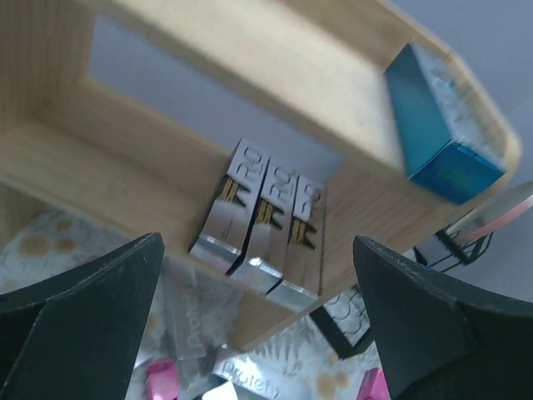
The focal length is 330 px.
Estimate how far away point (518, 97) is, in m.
0.742
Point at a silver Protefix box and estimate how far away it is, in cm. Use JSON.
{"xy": [219, 243], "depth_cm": 33.5}
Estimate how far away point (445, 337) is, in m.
0.075
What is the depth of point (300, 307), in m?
0.369
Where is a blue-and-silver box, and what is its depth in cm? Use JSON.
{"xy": [452, 157], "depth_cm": 21.2}
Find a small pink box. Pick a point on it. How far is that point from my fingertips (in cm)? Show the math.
Where the fingertips would meet: at (256, 242), depth ≈ 14.9 cm
Small pink box: at (161, 374), depth ≈ 43.8 cm
Ahead = object depth - fingertip depth = 43.8 - 14.9 = 28.9 cm
Right of the fingertips ≈ -13.1 cm
Down from the fingertips ≈ 21.4 cm
Distance = √(ahead² + right² + down²) = √(28.9² + (-13.1)² + 21.4²) = 38.3 cm
